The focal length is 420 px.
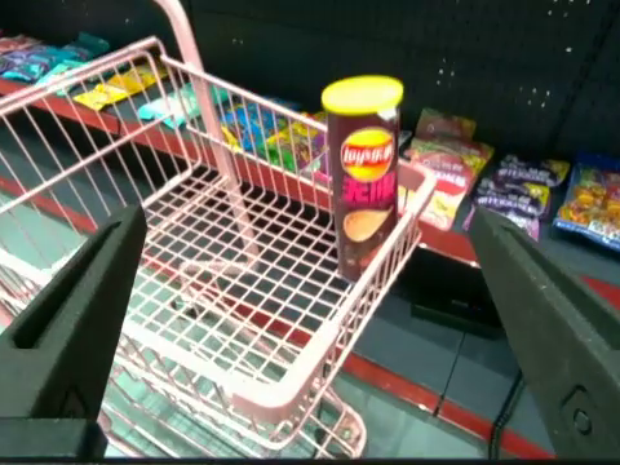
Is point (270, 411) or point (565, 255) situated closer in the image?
point (270, 411)

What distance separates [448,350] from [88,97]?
41.22 inches

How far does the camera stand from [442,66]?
32.89 inches

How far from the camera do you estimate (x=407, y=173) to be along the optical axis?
1.503 ft

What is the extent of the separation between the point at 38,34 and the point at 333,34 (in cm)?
104.5

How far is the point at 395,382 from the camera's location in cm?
94.5

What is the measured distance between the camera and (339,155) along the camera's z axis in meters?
0.39

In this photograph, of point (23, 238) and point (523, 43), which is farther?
point (23, 238)

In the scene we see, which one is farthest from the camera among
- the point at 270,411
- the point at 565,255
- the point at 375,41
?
the point at 375,41

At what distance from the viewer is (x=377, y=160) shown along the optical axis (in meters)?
0.38

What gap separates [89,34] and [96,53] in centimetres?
8.3

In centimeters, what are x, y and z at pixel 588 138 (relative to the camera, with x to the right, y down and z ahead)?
(50.0, -16.8, 79.9)

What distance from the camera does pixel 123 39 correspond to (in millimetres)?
1159

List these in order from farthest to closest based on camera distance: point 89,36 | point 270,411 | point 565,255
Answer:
point 89,36 → point 565,255 → point 270,411

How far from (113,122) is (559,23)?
0.90 m

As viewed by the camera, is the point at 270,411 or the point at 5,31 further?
the point at 5,31

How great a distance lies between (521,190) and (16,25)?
1577 millimetres

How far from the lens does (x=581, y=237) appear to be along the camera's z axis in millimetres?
680

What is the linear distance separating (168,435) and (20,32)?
1.37 metres

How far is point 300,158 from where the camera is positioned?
0.81 m

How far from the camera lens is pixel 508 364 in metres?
0.96

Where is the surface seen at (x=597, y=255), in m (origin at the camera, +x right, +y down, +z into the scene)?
(0.426, 0.035, 0.657)

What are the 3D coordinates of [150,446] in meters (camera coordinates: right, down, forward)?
(-0.345, 0.465, 0.882)
